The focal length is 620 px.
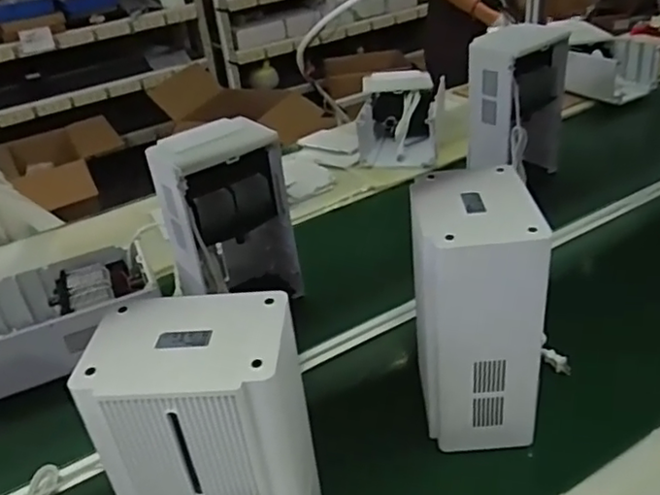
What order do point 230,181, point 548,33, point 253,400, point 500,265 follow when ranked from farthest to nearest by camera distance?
1. point 548,33
2. point 230,181
3. point 500,265
4. point 253,400

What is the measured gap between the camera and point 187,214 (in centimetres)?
101.1

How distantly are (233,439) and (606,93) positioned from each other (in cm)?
159.9

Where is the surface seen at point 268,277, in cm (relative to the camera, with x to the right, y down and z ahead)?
(-12.6, 6.0, 126.3)

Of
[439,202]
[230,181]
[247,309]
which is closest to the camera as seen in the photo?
[247,309]

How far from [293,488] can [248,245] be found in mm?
690

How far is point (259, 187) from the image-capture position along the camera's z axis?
108.3 centimetres

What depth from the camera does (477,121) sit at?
1428 millimetres

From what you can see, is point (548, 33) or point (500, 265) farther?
point (548, 33)

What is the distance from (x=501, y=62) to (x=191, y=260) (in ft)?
2.50

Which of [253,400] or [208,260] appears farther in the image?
[208,260]

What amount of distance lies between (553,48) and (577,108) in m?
0.47

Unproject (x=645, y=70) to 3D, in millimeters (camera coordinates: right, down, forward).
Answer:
(936, -525, 1835)

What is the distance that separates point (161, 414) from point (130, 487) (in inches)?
5.55

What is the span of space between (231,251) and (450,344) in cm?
63.1

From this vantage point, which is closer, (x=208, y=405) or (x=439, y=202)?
(x=208, y=405)

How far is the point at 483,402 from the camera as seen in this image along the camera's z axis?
0.83 m

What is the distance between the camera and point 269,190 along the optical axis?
1.10 meters

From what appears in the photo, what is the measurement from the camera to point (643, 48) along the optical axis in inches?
73.23

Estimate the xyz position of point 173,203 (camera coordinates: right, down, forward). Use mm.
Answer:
(-259, -73, 1022)

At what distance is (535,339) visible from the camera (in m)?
0.77

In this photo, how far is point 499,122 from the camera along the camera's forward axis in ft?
4.45

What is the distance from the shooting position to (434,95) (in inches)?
64.38
